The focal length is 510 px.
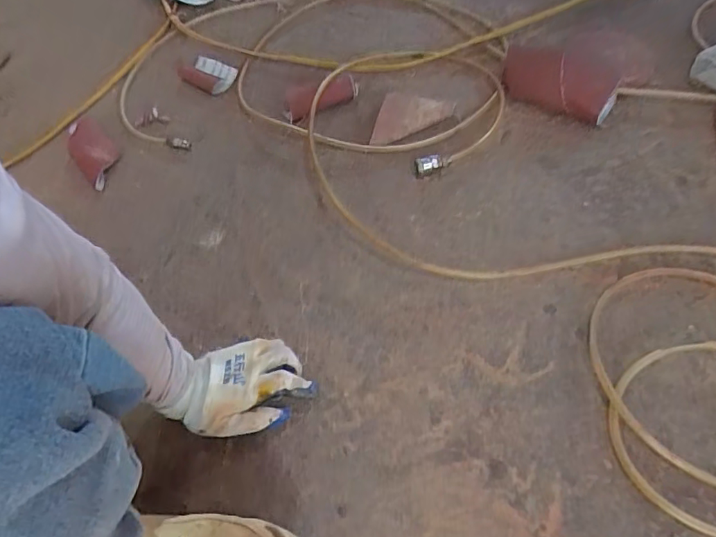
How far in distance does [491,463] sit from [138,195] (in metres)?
0.63

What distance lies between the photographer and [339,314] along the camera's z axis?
0.61m

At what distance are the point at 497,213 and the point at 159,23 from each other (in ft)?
2.79

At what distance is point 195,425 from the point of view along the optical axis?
1.725 feet

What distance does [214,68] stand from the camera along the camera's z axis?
918mm

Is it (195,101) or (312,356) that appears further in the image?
(195,101)

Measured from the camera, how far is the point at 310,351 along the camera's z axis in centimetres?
59.1

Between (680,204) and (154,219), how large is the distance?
73.5 centimetres

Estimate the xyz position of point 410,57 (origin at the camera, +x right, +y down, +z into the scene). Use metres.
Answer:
(0.089, -0.358, 0.871)

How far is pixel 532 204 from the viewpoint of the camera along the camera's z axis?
0.67 meters

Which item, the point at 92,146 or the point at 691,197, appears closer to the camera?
the point at 691,197

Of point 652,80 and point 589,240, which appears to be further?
point 652,80

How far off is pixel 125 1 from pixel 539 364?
1207 mm

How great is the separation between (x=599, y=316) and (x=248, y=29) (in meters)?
0.90

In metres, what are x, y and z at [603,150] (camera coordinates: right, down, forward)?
(0.337, -0.162, 0.705)

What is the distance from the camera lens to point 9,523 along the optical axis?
137mm

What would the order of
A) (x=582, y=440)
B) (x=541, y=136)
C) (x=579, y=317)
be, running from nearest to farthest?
(x=582, y=440) → (x=579, y=317) → (x=541, y=136)

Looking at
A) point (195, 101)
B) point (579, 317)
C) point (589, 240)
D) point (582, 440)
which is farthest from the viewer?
point (195, 101)

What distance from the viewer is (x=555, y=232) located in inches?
25.51

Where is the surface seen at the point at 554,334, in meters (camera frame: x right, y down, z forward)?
(0.217, 0.073, 0.567)

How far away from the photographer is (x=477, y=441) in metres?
0.51

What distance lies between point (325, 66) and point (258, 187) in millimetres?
294

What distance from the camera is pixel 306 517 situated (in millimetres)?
496
